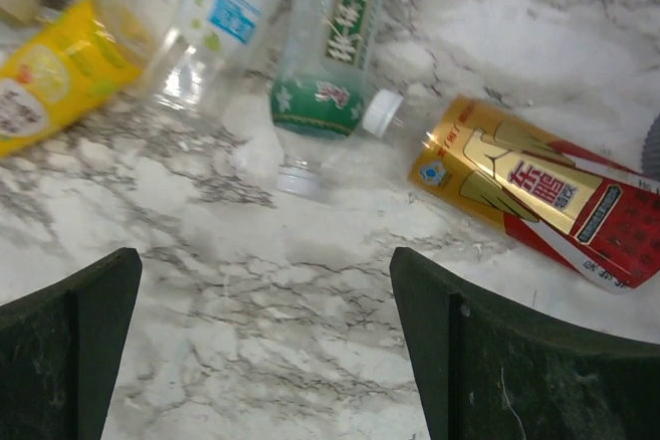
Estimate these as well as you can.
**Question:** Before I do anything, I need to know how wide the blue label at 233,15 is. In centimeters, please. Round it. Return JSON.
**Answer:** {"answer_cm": 3}

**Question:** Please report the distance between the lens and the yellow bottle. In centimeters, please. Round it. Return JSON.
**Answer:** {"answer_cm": 31}

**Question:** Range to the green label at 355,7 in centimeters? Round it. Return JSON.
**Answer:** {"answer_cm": 27}

